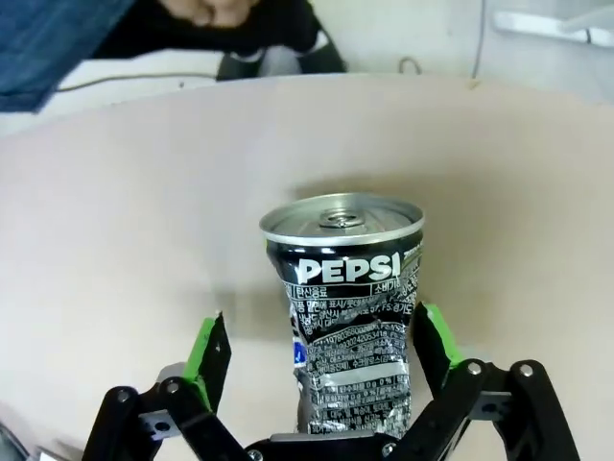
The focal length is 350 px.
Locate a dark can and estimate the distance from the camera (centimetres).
(345, 288), 10.1 cm
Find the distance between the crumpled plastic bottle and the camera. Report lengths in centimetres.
not in view
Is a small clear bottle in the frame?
no
